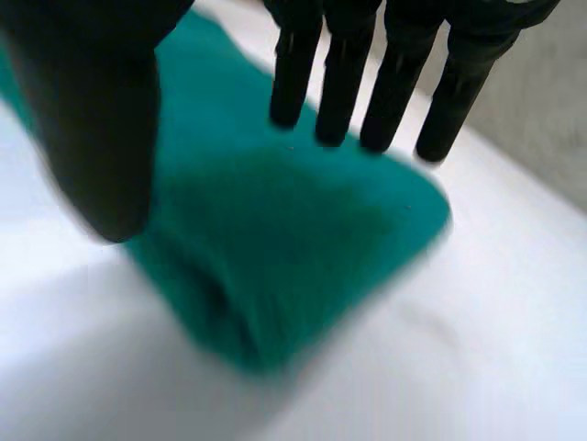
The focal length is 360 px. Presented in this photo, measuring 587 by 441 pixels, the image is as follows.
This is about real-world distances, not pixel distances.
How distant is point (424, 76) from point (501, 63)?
125 mm

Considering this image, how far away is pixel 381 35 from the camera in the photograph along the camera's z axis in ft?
2.259

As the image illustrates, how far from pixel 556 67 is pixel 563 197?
19.5 centimetres

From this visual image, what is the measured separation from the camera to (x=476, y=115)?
61.0 cm

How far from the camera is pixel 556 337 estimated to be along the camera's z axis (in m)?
0.239

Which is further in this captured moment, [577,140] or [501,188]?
[577,140]

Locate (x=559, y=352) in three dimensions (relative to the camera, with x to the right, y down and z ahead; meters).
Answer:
(0.172, 0.086, 0.228)

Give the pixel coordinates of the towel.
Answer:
(275, 230)

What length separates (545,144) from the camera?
55.6 cm

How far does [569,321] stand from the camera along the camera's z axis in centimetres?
26.3

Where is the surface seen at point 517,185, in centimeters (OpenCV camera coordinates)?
(30.7, -4.4, 48.3)

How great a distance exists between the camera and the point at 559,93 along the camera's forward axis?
532 mm

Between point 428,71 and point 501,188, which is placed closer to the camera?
point 501,188

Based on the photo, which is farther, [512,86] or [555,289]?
[512,86]

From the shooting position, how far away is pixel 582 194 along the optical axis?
0.538m

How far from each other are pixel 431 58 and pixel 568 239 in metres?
0.390

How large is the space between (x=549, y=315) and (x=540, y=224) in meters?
0.181

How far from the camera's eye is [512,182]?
482mm
